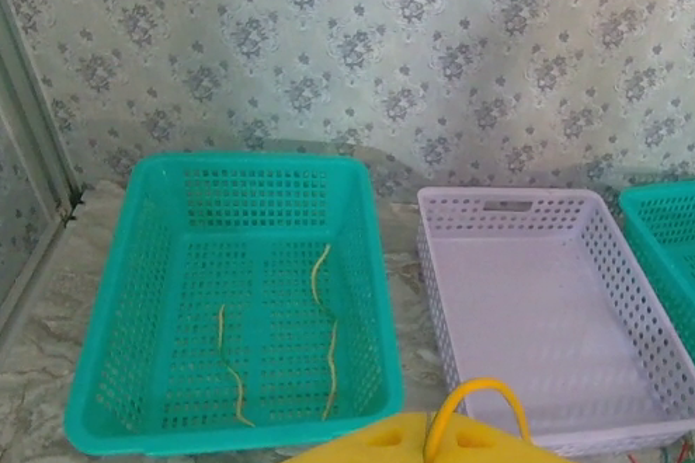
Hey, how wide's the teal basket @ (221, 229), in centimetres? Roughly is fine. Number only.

26

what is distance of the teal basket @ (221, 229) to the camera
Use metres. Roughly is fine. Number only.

0.69

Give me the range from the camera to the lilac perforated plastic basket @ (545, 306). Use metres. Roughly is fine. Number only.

0.70

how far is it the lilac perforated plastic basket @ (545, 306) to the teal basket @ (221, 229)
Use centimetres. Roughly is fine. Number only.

42

